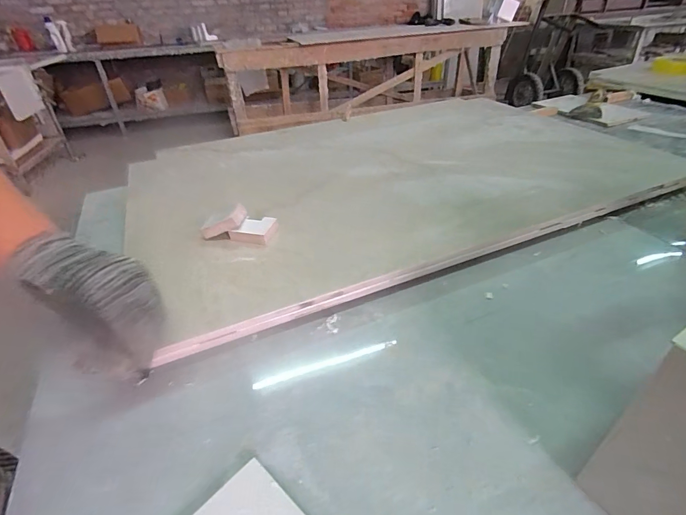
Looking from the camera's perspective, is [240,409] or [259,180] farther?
[259,180]

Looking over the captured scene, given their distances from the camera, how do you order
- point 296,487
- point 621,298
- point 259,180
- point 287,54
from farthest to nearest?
point 287,54, point 259,180, point 621,298, point 296,487

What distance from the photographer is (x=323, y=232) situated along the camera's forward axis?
49.0 cm

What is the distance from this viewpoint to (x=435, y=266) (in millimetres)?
438

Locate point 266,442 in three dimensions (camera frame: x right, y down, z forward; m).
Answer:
(-0.062, 0.149, 0.300)

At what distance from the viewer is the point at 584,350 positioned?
0.361 m

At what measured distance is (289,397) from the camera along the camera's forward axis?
33.4cm

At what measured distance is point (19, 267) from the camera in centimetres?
27.6

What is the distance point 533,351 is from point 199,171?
610 millimetres

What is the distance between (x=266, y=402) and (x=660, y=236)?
0.559 m

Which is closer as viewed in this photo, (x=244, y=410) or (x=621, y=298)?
(x=244, y=410)

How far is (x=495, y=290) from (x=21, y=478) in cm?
47.2

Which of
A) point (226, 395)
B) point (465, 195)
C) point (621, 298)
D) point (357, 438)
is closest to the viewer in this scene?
point (357, 438)

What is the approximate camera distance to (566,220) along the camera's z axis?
495 millimetres

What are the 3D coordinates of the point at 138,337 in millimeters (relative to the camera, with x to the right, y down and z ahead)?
(-162, 63, 293)

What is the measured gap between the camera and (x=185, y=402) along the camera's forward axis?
0.332 metres

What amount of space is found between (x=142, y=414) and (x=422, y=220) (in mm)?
380

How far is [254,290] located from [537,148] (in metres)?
0.590

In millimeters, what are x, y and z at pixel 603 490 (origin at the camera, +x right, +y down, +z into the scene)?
(174, 155, 247)

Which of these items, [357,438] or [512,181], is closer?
[357,438]

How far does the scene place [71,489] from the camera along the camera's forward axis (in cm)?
28.0

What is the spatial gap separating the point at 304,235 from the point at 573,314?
32.5 cm

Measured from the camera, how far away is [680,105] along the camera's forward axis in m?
0.928
